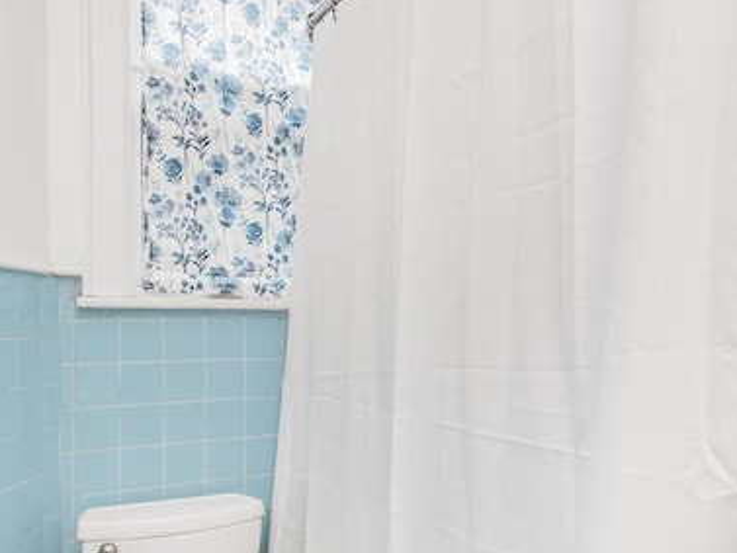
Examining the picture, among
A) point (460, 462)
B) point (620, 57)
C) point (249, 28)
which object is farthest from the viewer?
point (249, 28)

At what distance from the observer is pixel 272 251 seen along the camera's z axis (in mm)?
1875

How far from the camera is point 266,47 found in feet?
6.28

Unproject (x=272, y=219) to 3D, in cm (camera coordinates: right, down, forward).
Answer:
(-28, -16, 188)

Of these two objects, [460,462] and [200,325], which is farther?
[200,325]

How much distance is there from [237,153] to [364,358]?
0.81m

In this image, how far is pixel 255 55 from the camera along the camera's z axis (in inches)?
74.6

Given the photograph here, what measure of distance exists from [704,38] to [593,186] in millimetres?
202

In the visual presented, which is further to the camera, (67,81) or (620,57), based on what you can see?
(67,81)

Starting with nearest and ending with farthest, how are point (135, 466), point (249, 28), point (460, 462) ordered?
point (460, 462), point (135, 466), point (249, 28)

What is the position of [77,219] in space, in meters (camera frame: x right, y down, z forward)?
(-0.73, -0.14, 1.61)

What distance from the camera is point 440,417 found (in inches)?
43.5

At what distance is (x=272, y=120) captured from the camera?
1.90m

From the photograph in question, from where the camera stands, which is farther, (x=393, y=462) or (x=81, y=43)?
(x=81, y=43)

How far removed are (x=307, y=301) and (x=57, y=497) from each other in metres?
0.79

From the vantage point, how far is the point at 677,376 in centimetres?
71

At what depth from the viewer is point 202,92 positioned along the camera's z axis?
5.96 ft

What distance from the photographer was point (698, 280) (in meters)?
0.71

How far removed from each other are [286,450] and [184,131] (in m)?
0.92

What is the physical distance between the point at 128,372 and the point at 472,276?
1.01 meters

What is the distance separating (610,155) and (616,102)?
0.22 feet

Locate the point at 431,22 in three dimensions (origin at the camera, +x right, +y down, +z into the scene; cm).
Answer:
(11, -45, 119)

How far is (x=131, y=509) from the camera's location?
150cm
